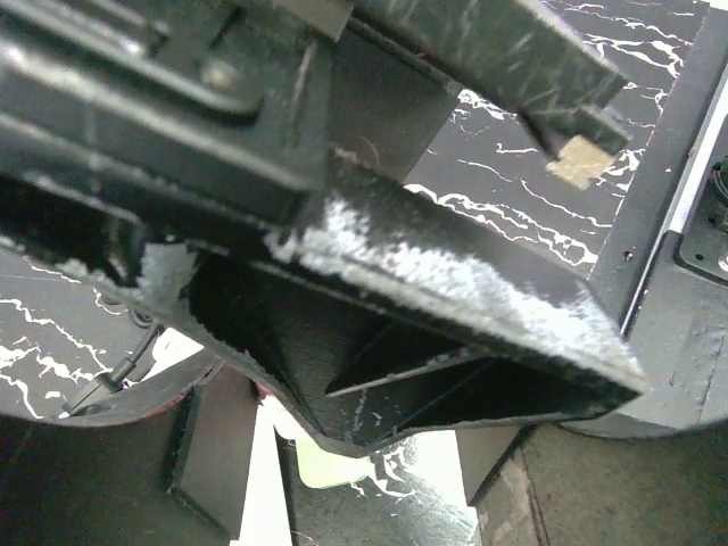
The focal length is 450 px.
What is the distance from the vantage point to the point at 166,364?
32.0cm

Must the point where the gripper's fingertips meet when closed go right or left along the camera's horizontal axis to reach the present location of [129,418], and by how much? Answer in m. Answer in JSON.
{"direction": "left", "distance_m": 0.036}

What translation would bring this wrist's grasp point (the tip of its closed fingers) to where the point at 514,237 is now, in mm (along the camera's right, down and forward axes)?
(132, -54, 239)

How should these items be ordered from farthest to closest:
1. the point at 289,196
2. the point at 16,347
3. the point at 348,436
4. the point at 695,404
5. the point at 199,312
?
the point at 16,347 > the point at 695,404 > the point at 348,436 > the point at 199,312 > the point at 289,196

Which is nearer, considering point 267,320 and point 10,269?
point 267,320

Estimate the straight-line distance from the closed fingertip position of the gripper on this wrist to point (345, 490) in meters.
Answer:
0.207

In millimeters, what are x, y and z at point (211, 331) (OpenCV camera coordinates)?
(-22, 8, 63)

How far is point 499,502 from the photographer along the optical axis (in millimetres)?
91

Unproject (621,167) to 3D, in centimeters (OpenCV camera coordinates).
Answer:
(24.0, -10.2, 41.1)

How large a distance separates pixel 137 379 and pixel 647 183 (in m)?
0.485

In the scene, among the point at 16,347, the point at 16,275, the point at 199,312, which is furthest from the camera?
the point at 16,275

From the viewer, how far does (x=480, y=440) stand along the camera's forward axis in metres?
0.105

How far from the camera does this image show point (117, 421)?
0.215 feet

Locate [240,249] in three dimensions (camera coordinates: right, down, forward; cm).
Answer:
(-1.1, -0.2, 4.0)

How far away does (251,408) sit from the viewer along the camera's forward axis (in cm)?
12.3

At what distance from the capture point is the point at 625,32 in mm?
489

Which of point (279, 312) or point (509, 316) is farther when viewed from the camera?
point (279, 312)

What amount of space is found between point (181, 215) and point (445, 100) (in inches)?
4.76

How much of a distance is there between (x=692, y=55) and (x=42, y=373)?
0.699 metres

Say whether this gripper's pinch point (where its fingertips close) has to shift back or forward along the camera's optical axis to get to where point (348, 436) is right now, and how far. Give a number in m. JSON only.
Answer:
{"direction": "back", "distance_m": 0.045}

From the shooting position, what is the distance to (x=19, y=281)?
40.0cm

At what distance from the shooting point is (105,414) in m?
0.071

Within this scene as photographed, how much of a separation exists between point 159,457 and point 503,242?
60mm

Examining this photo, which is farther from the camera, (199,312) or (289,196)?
(199,312)

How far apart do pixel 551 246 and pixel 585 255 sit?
2.9 centimetres

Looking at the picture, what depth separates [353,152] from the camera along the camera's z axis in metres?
0.152

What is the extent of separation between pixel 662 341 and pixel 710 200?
143 millimetres
